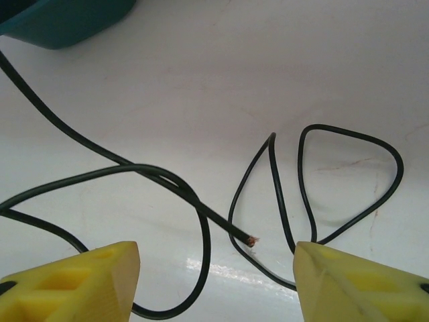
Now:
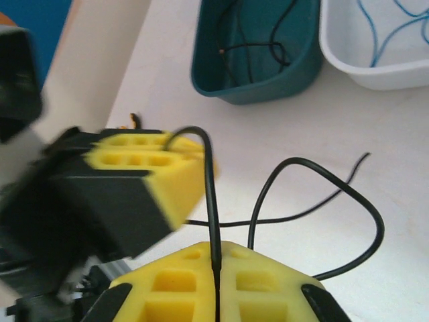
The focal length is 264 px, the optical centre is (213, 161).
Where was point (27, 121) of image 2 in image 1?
moved
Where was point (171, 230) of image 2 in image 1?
moved
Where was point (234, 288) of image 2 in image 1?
on the gripper
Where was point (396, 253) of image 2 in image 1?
[264, 171]
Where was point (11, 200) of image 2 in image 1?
moved
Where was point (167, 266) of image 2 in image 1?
on the gripper
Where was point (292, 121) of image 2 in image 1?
[127, 53]
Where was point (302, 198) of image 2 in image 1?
[159, 143]
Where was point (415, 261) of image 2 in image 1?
[283, 173]
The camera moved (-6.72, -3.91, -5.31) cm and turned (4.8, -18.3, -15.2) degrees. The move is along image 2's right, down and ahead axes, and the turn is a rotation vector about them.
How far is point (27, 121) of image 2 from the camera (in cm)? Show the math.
Match in image 1: it moved, so can't triangulate
Depth: about 12.7 cm
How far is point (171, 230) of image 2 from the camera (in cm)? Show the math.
Match in image 1: it moved, so can't triangulate
Depth: about 13.2 cm
